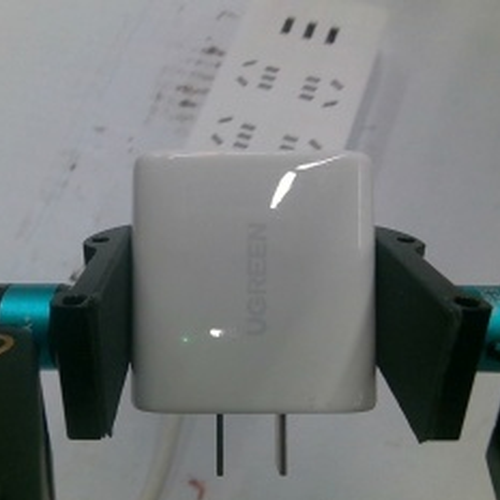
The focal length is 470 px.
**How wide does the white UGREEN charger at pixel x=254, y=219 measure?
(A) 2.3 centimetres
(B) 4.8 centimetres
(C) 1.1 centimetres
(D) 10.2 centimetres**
(B) 4.8 centimetres

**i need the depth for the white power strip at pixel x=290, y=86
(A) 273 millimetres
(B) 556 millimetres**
(A) 273 millimetres

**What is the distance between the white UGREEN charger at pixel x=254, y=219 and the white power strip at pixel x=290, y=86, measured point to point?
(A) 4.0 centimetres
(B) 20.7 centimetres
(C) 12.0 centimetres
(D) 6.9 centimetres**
(B) 20.7 centimetres

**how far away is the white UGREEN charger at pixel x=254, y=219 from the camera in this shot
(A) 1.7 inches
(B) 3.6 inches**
(B) 3.6 inches

